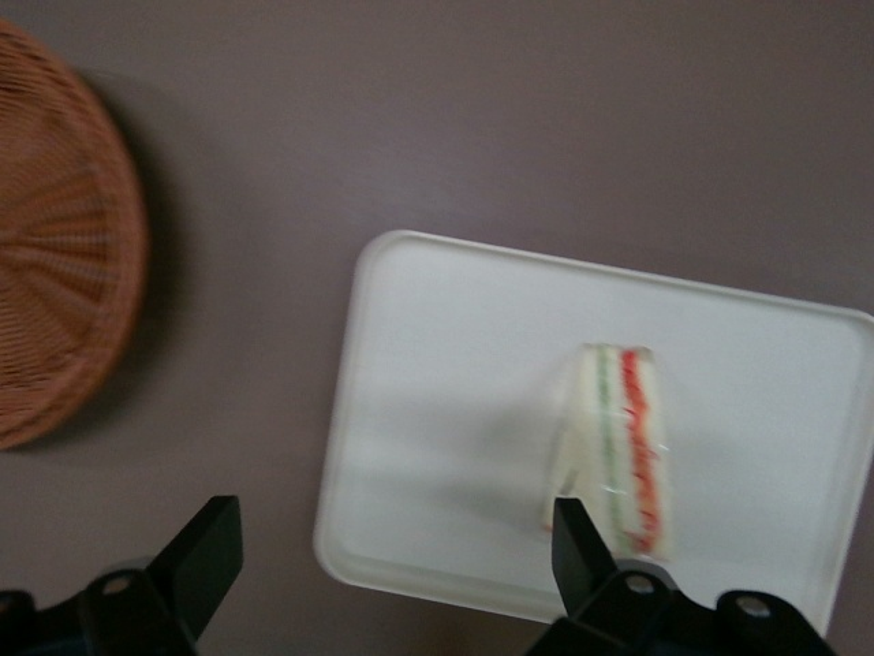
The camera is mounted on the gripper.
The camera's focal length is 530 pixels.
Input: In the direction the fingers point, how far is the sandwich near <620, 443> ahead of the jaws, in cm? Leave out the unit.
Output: 20.7
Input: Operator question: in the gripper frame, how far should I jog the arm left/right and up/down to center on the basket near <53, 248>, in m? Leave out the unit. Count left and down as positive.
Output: (+0.267, -0.078)
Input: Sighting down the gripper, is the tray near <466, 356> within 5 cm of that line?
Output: Yes.
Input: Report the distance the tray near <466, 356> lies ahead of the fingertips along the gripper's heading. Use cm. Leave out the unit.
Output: 22.4
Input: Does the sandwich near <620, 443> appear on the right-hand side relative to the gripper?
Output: Yes.
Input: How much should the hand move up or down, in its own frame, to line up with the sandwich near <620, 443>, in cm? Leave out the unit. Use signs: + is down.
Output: +6.0
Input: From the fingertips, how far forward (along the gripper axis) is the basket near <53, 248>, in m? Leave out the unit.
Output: 0.235
